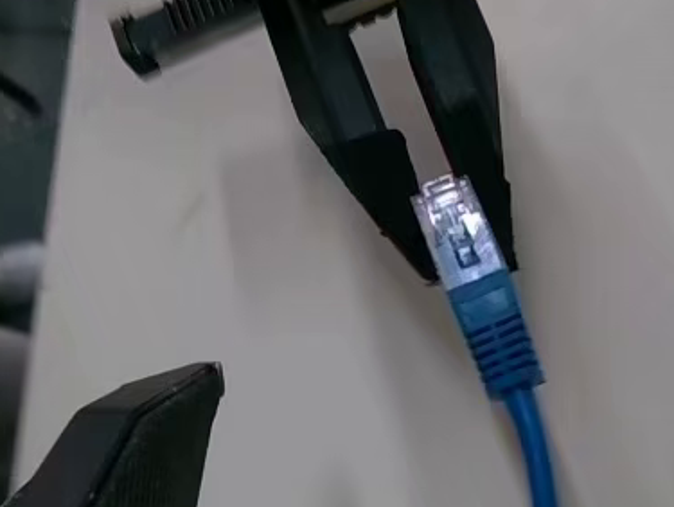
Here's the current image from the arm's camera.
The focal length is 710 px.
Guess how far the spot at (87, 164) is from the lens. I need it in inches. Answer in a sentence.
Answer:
The camera sees the spot at (87, 164) at a depth of 9.6 in.
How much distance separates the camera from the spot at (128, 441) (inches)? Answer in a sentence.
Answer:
The estimated depth of the spot at (128, 441) from the camera is 2.9 in.
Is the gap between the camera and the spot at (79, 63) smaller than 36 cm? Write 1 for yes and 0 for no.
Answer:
1
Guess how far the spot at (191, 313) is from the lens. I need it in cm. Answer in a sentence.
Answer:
Along the camera's viewing axis, the spot at (191, 313) is 20.0 cm out.
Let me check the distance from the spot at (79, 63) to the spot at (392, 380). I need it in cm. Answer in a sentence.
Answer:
The actual distance between the spot at (79, 63) and the spot at (392, 380) is close to 17.6 cm.
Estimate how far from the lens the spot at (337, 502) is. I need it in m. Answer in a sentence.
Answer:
The z-distance from the camera to the spot at (337, 502) is 0.160 m.
